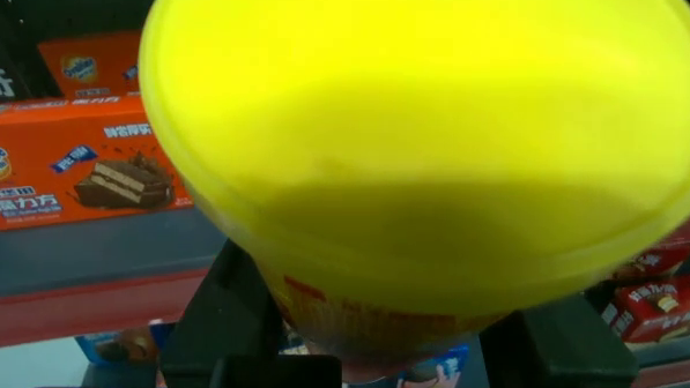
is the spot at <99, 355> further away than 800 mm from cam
no

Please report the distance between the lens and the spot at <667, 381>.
approx. 640 mm

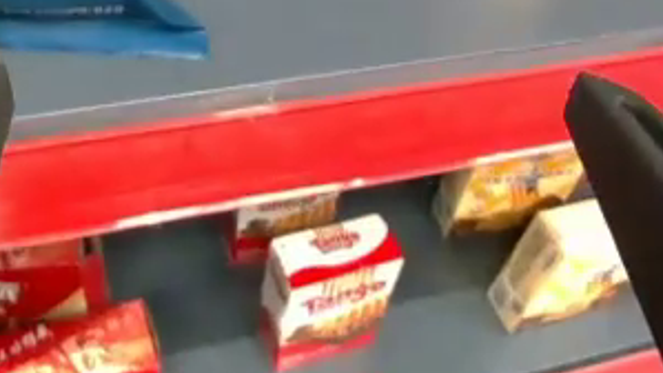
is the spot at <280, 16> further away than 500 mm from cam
no

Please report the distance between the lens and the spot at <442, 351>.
approx. 674 mm

